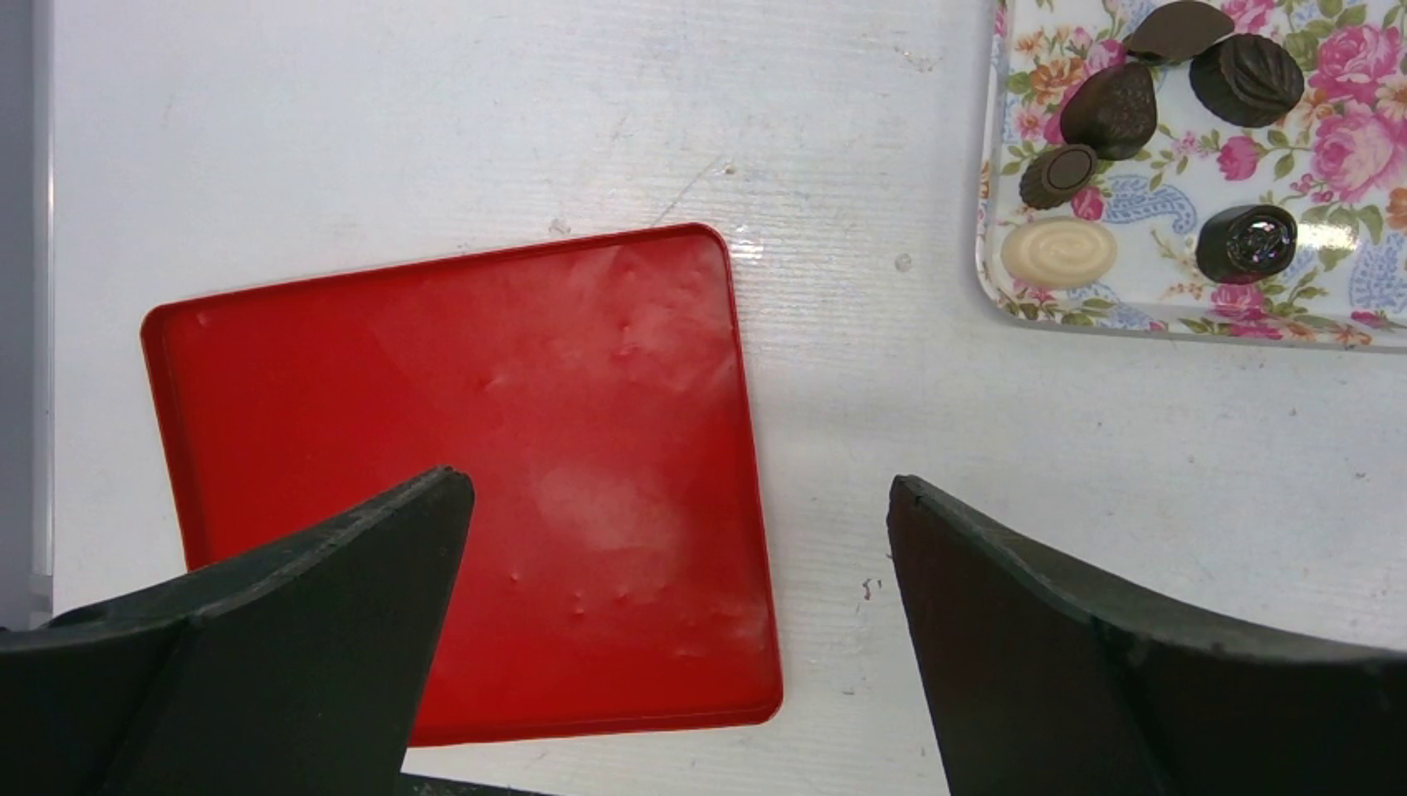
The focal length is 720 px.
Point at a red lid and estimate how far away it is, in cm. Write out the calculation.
Position in the image: (530, 365)
Opposite edges: (430, 262), (496, 738)
Size in pixels = sqrt((496 - 430)**2 + (738 - 262)**2) = 481 px
Real size ~ 20.6 cm
Distance from the camera = focal length * real size / size in pixels = 720 * 20.6 / 481 = 30.8 cm
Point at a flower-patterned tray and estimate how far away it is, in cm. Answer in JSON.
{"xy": [1321, 165], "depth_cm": 25.7}
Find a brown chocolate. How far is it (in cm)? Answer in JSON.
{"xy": [1057, 174], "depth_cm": 25.3}
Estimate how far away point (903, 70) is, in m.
0.273
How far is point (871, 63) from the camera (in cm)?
27.3
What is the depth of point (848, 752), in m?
0.297
